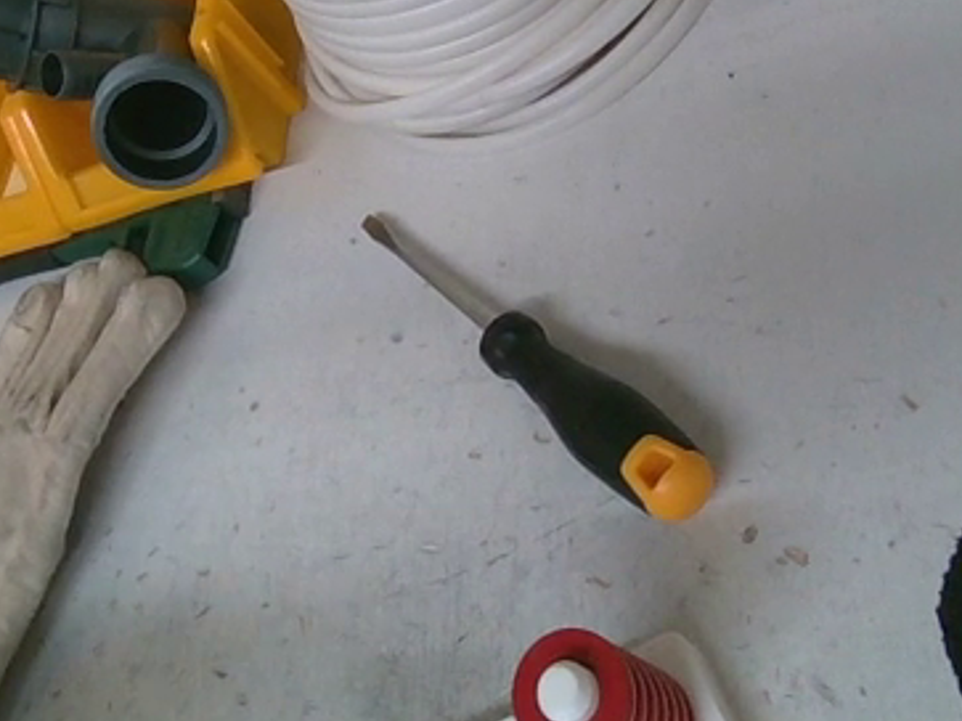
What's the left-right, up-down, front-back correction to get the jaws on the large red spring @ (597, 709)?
3.8 cm right, 13.2 cm down and 9.1 cm forward
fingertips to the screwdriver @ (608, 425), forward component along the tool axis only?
18.4 cm
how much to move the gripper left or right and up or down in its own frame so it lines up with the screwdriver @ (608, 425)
5.2 cm right and 12.2 cm down
